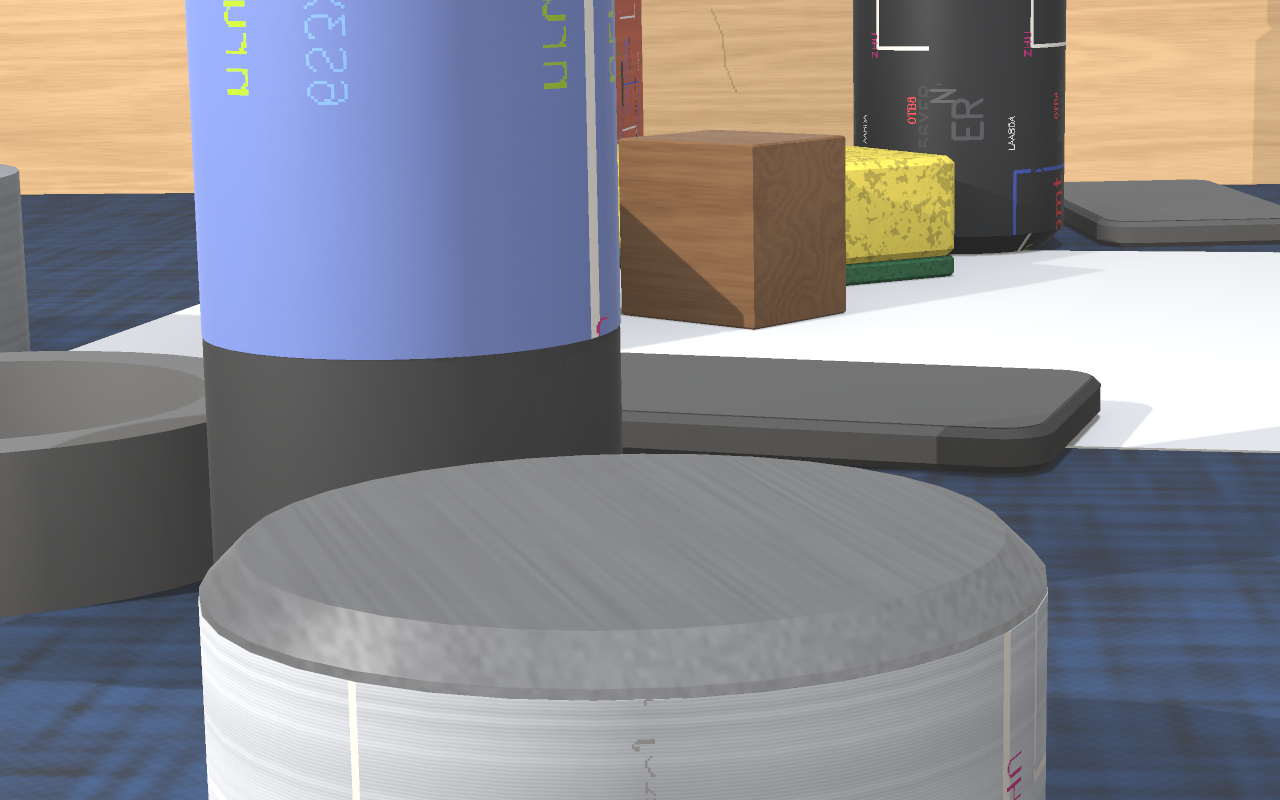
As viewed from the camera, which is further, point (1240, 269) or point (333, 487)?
point (1240, 269)

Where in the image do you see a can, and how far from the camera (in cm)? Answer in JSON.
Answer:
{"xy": [627, 638], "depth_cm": 21.2}

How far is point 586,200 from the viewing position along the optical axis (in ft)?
1.11

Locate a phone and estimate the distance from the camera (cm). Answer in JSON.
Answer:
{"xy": [854, 411], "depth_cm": 45.7}

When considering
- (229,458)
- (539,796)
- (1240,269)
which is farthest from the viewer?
(1240,269)

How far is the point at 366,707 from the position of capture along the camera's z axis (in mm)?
216

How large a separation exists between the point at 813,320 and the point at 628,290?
0.162 feet

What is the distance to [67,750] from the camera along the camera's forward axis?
0.29m

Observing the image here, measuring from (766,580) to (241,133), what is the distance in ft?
0.43

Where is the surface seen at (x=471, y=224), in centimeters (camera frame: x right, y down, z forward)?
(-2.2, -2.3, 32.7)

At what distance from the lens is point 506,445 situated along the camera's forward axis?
334 mm

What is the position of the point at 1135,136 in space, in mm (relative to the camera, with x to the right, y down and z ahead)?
(207, -110, 1034)

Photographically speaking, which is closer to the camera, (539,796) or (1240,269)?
(539,796)

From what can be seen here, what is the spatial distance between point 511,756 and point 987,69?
0.56m

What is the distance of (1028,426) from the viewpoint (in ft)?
1.44

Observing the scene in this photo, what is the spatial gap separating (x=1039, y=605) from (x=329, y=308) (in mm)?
125

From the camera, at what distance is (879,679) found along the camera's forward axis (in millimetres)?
216

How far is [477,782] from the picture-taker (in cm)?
21.2

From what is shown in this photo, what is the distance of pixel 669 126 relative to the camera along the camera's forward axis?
105.4 cm
